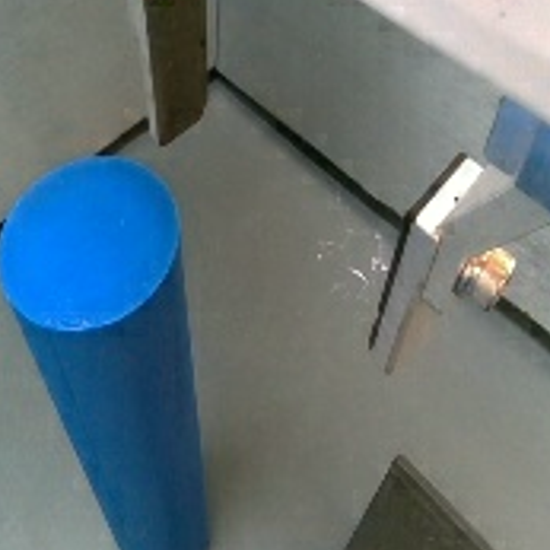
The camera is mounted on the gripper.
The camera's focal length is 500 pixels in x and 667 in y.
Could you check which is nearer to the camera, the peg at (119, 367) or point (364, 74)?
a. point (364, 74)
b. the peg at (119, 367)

b

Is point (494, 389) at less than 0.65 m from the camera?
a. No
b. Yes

b

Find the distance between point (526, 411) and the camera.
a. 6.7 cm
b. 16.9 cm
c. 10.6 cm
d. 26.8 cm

d

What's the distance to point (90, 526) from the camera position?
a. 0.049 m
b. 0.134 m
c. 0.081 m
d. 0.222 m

d

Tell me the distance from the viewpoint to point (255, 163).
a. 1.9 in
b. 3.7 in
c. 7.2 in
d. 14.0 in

d

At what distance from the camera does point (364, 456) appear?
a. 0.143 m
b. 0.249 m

b

